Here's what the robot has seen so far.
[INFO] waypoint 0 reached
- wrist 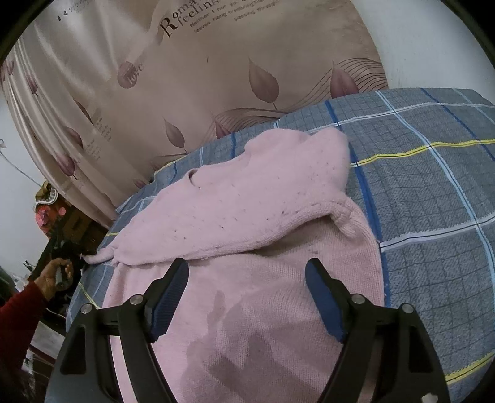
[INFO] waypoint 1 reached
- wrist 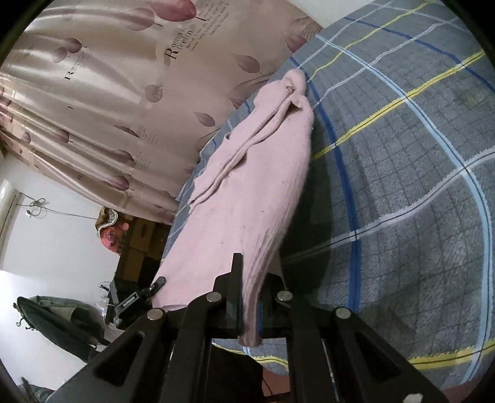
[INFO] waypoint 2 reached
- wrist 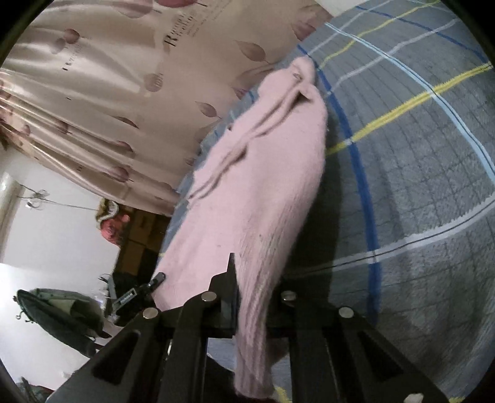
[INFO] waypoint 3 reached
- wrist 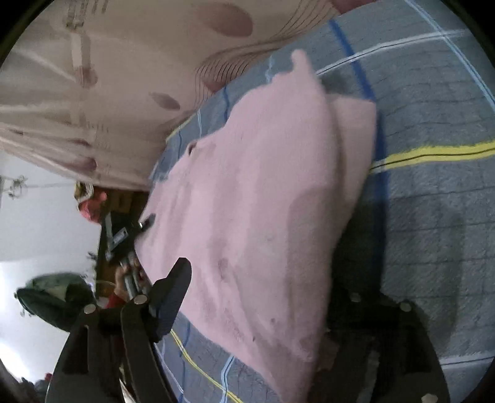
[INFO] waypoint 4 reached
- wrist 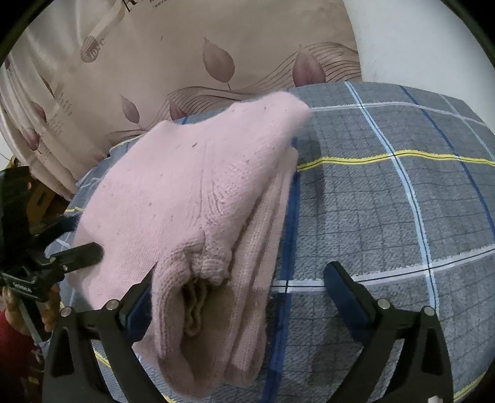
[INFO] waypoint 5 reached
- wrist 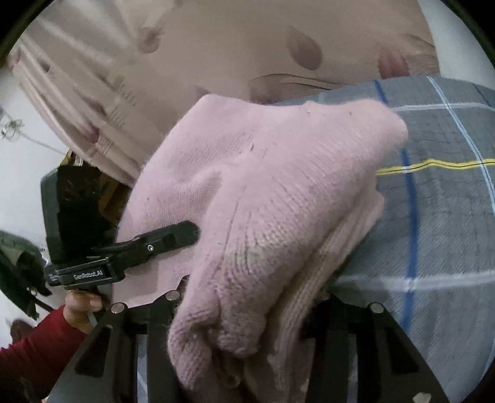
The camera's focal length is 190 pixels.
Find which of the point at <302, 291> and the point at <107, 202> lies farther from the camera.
the point at <107, 202>
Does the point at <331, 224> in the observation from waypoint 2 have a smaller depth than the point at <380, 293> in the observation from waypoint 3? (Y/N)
N
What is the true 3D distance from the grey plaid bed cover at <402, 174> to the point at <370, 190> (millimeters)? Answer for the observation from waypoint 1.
around 33 mm
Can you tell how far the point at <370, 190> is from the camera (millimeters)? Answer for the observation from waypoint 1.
around 136 mm
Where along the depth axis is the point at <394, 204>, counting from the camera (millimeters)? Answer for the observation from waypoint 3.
around 80 mm
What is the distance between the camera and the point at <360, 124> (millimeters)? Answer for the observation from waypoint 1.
around 167 mm
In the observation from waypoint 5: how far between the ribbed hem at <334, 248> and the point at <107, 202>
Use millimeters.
around 1302 mm
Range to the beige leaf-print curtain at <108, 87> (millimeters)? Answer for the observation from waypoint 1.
around 468 mm
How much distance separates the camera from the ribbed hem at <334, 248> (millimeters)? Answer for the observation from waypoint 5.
around 77 mm
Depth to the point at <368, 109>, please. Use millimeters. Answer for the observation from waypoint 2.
around 146 mm
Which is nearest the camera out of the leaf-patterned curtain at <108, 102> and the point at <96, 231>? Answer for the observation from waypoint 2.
the leaf-patterned curtain at <108, 102>
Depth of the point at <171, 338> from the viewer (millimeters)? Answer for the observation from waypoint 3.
around 242 mm
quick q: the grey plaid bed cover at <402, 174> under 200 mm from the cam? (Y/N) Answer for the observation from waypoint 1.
Y
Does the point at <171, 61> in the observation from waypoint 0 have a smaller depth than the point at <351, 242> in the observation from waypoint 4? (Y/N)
N
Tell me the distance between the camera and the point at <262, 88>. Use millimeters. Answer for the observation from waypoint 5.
around 336 mm
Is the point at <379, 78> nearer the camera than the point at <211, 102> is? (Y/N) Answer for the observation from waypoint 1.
Y
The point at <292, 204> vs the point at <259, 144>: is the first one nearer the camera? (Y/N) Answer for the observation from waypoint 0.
Y
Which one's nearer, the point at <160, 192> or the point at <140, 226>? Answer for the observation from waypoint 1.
the point at <160, 192>
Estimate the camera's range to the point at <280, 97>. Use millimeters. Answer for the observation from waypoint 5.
around 337 mm
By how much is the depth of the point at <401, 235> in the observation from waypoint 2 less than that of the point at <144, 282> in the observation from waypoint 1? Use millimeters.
1085 mm
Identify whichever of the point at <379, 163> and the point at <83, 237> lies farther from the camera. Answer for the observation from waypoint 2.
the point at <83, 237>
